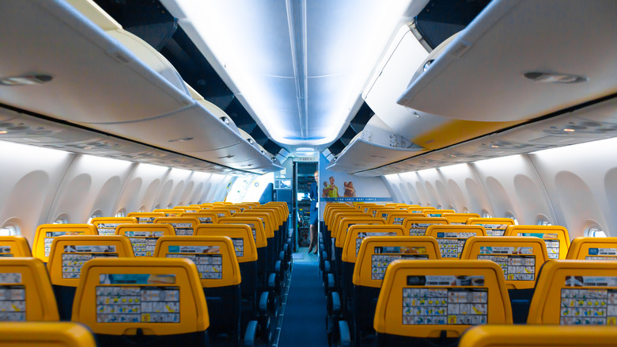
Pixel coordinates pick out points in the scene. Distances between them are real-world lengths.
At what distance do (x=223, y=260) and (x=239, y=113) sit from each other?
730 cm

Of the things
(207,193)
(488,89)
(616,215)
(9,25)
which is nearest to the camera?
(9,25)

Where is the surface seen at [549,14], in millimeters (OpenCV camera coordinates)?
(874, -576, 1391)

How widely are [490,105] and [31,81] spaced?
320cm

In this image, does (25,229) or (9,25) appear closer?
(9,25)

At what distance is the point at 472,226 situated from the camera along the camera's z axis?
3.97m

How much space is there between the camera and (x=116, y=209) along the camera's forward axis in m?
8.41

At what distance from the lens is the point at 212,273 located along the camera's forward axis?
2828mm

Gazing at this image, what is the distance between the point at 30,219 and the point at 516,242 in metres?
6.47

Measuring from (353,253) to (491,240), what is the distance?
1.27m

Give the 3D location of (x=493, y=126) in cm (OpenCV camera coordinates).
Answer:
(208, -53, 432)

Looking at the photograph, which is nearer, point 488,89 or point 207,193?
point 488,89

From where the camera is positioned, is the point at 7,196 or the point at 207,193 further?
the point at 207,193

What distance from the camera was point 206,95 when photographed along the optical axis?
745cm

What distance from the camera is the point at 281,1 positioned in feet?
12.6

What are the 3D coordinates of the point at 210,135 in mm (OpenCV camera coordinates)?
(-1367, -526, 5363)

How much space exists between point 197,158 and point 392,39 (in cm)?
538

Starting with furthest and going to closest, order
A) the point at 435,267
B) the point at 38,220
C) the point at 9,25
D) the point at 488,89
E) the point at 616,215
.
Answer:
1. the point at 38,220
2. the point at 616,215
3. the point at 488,89
4. the point at 435,267
5. the point at 9,25

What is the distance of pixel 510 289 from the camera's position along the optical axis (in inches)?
118

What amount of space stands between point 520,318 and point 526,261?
48 centimetres

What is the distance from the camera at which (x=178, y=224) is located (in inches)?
192

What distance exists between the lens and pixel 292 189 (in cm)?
1554

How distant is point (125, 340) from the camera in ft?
6.14
